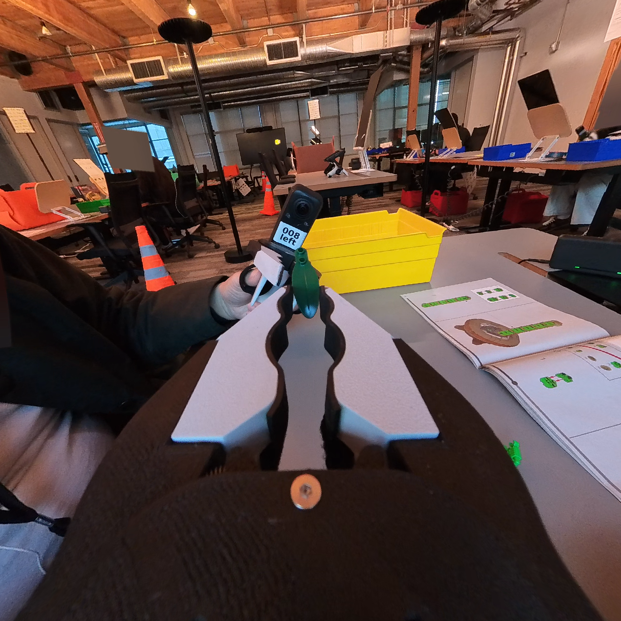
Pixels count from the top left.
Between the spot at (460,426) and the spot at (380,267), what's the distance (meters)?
My estimate is 0.43 m.
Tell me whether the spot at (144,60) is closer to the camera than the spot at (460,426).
nope
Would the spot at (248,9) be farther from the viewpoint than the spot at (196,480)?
yep
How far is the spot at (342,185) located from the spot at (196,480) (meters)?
About 1.71 m.
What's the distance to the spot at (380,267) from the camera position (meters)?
It's about 0.47 m away.
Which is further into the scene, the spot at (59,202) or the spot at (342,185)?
The spot at (59,202).
